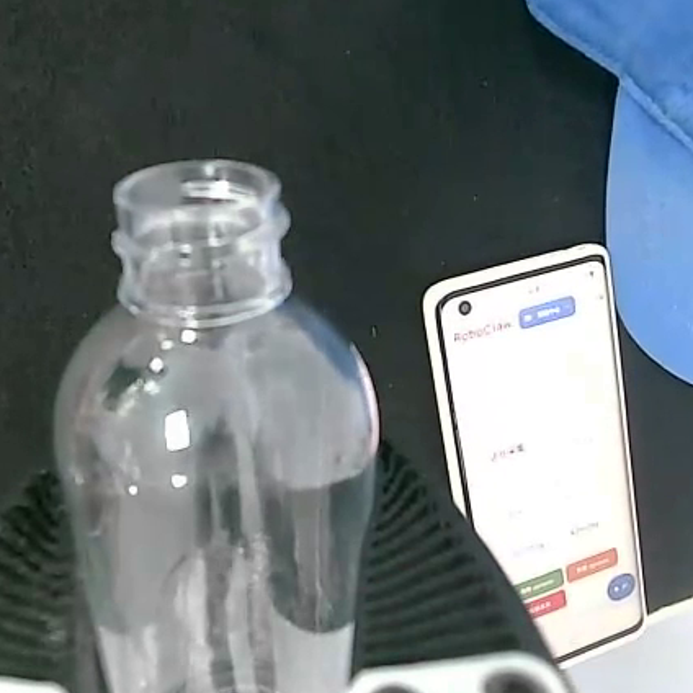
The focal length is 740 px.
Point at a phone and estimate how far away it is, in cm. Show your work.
Position in the image: (523, 344)
Edges: (513, 263), (570, 663)
Size in the image = √((570 - 513)² + (663 - 263)²) = 404 px
Real size ≈ 15.7 cm
Distance from the camera = focal length · real size / size in the image = 740 · 15.7 / 404 = 28.8 cm
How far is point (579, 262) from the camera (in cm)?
26.7
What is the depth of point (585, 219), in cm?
26.6
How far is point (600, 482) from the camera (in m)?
0.282
